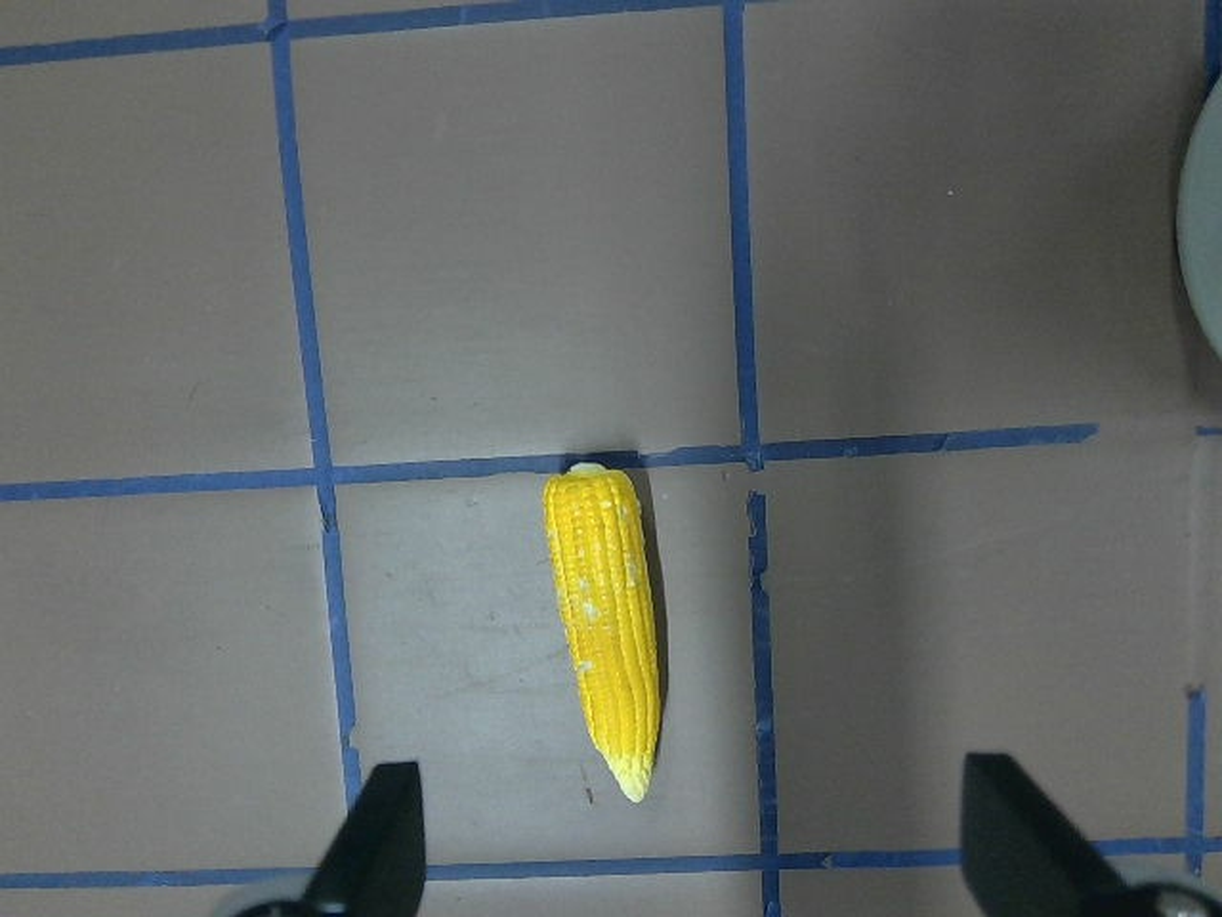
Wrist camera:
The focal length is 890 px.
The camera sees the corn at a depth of 455 mm.
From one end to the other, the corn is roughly 186 mm.
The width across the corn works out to 47 mm.
